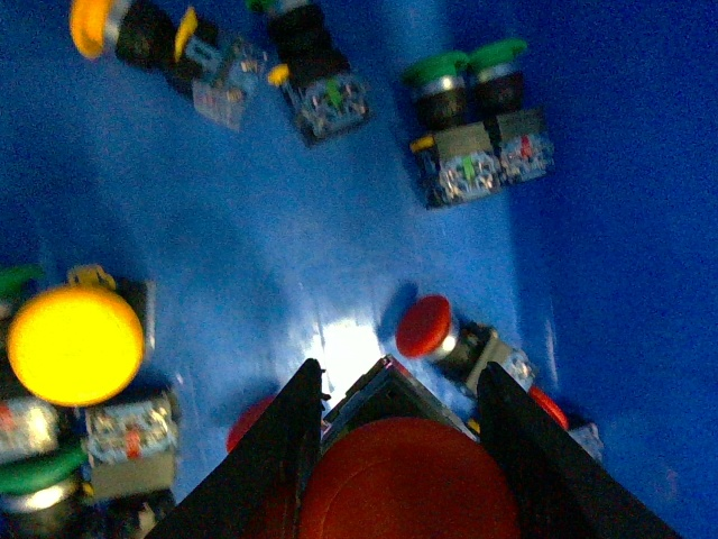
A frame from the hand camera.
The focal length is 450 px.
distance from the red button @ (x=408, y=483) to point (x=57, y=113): 21.8 cm
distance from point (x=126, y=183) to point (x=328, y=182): 9.8 cm
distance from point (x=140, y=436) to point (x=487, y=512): 16.3 cm
